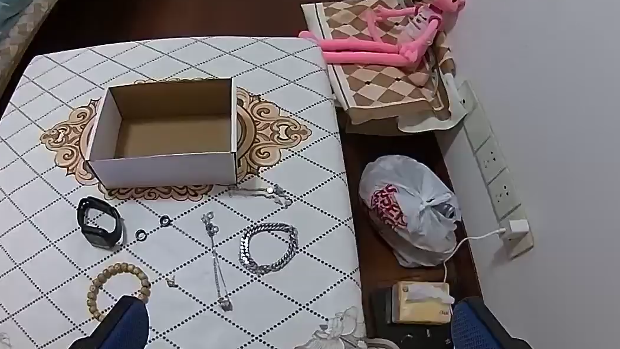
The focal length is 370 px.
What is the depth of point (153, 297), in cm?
37.7
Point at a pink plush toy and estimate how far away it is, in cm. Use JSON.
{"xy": [417, 49], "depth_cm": 80.1}
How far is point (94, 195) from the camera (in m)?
0.426
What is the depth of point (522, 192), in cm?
65.2
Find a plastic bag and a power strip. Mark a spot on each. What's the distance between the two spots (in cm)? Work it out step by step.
Plastic bag: at (412, 211), depth ~ 76.6 cm
Power strip: at (497, 178), depth ~ 72.8 cm
Difference in the image plane ~ 21.0 cm
Depth difference = 76.6 - 72.8 = 3.8 cm
Distance = sqrt(difference in the image plane**2 + depth difference**2) = sqrt(21.0**2 + 3.8**2) = 21.3 cm
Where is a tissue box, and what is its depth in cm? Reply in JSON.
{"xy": [422, 302], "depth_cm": 76.0}
